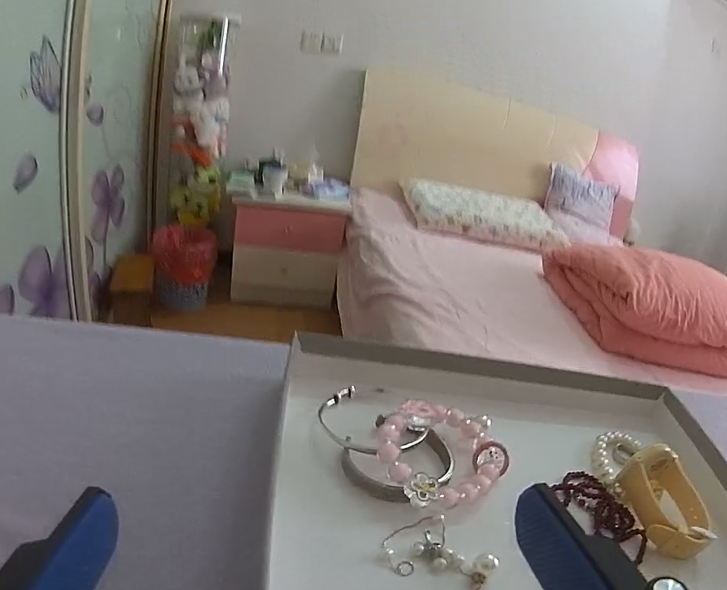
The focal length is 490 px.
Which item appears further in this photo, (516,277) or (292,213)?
(292,213)

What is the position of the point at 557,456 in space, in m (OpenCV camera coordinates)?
(0.136, 0.107, 0.302)

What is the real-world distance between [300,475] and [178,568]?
0.09 metres

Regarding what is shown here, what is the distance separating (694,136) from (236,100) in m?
2.52

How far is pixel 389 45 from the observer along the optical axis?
77.00 inches

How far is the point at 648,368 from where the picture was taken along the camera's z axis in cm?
118.4

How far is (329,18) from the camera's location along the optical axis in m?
1.87

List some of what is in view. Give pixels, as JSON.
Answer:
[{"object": "pink bead bracelet", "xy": [399, 467]}, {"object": "pearl bracelet", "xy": [604, 451]}, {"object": "dark red bead string", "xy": [596, 506]}, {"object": "yellow wristband", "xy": [667, 506]}]

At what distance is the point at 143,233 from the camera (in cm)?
200.0

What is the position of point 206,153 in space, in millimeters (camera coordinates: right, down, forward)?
(-627, -599, 1866)

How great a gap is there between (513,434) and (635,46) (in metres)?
2.63

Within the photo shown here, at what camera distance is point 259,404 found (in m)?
0.30

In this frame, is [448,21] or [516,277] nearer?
[516,277]

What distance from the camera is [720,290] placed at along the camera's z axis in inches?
48.57

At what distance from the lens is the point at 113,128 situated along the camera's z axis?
145.5 centimetres

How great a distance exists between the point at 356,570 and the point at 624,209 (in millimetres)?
2573

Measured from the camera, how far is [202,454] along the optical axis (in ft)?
0.82

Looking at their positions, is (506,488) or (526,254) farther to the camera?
(526,254)
